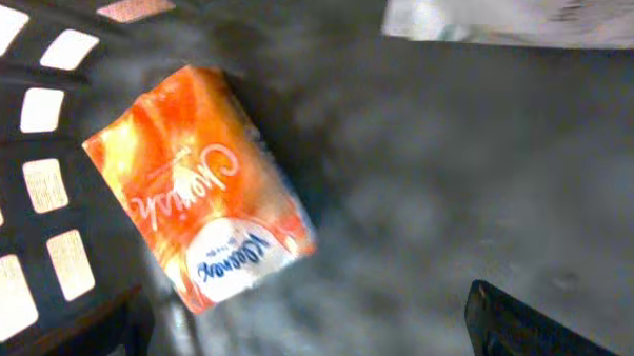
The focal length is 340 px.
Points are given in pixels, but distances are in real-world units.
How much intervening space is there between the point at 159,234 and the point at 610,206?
151 millimetres

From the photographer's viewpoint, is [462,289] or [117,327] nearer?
[117,327]

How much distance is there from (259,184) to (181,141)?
0.03 m

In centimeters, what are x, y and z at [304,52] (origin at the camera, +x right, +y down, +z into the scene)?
(-0.4, -4.3, 11.8)

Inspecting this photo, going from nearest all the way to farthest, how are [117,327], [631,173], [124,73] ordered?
[117,327] → [631,173] → [124,73]

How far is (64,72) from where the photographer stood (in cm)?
11.6

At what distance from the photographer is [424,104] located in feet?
0.38

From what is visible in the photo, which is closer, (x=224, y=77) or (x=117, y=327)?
(x=117, y=327)

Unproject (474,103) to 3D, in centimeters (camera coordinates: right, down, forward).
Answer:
(5.2, -2.5, 11.4)

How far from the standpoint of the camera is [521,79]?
0.360ft

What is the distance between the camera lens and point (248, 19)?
115mm

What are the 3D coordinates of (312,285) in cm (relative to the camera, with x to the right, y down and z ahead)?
(-0.2, 4.4, 14.0)

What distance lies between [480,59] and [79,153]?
152 mm

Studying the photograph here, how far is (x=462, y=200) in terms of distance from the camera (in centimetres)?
12.2

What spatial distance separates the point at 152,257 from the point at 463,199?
132mm

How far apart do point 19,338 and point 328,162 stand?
120 mm

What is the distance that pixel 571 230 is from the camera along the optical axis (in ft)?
0.38

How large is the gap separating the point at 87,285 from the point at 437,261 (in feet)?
0.45

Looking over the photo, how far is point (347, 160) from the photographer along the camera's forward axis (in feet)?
0.41

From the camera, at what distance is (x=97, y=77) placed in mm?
128

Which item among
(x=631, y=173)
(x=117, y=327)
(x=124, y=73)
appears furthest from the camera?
(x=124, y=73)

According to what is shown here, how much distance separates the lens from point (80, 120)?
131 mm

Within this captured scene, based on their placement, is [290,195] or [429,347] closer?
[290,195]
